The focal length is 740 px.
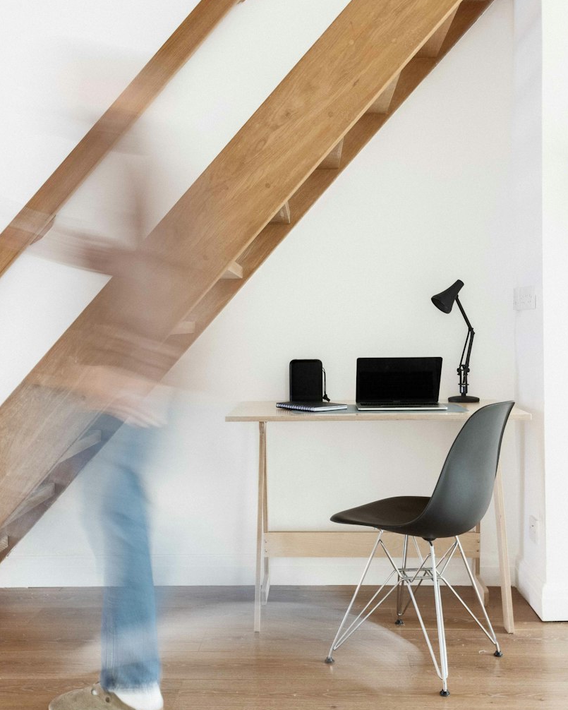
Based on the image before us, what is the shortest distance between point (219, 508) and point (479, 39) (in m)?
2.31

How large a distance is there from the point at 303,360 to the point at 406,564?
0.99m

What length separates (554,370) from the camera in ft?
9.04

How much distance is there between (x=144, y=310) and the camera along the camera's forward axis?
2.09 metres

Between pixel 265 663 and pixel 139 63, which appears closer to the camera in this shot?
pixel 265 663

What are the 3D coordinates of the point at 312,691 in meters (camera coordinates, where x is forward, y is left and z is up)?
(2.18, -0.09, -1.00)

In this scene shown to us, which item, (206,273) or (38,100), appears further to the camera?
(38,100)

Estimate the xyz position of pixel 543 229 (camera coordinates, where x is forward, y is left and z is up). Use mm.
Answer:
(2772, -973, 472)

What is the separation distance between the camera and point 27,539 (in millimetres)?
3263

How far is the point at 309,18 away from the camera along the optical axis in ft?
10.6

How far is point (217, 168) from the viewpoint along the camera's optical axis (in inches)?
85.1

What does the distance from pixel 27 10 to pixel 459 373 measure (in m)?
2.43

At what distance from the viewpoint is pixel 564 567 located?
2.74 meters

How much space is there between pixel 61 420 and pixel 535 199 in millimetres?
1925

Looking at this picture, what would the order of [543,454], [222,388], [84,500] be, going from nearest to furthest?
[84,500], [543,454], [222,388]

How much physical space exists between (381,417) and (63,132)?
191cm

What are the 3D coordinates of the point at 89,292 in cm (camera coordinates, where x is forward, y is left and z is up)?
(326, 84, 27)

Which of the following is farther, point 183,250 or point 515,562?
point 515,562

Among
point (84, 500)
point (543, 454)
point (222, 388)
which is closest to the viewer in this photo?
point (84, 500)

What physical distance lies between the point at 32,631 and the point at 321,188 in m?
2.08

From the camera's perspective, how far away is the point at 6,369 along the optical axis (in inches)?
130

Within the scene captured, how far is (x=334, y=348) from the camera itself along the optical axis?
3.23 meters

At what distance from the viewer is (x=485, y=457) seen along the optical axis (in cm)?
227
